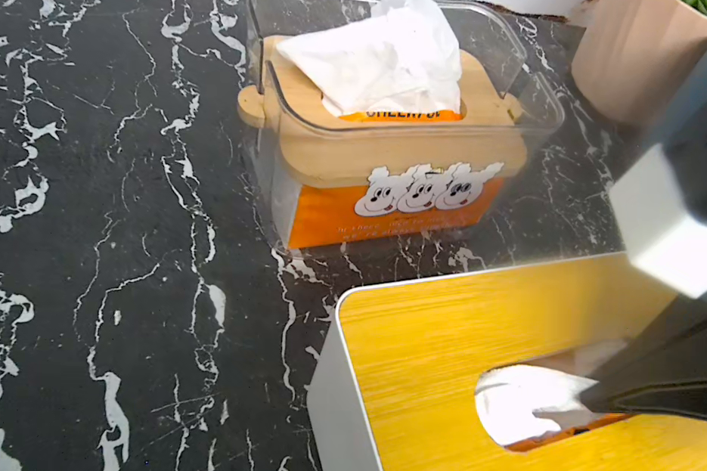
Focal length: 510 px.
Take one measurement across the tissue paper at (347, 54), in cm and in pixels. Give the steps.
Real size ≈ 10.5 cm
Edges: (285, 56), (459, 53)
Size in the image = √((459 - 285)² + (56 - 53)²) = 174 px
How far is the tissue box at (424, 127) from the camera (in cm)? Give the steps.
Real size ≈ 18.1 cm
Edges: (239, 110), (543, 139)
Size in the image = √((543 - 239)² + (139 - 110)²) = 305 px
Depth = focal length × real size / size in the image = 510 × 18.1 / 305 = 30.3 cm
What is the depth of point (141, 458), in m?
0.25
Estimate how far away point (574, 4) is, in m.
0.64
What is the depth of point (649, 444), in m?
0.23
